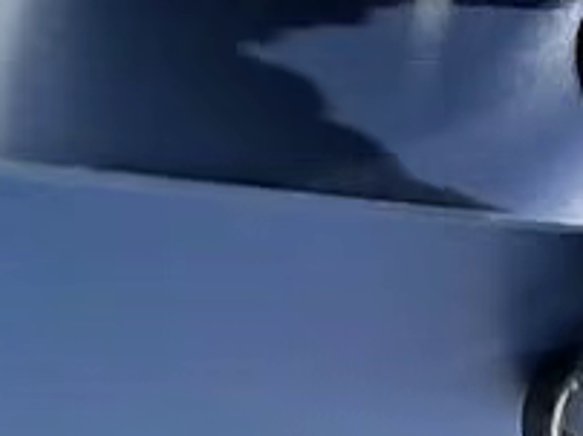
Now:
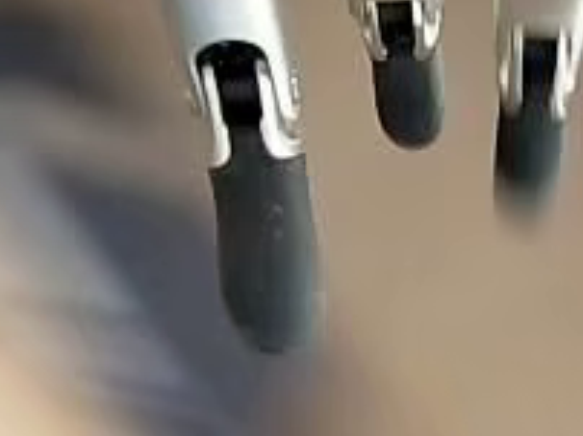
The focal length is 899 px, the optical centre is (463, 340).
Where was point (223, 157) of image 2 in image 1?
moved
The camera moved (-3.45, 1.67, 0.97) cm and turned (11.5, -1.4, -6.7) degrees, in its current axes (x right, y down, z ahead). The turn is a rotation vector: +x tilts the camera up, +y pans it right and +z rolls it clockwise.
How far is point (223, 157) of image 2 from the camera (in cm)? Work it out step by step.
Match in image 1: it moved, so can't triangulate
Depth by eye ~ 15.8 cm
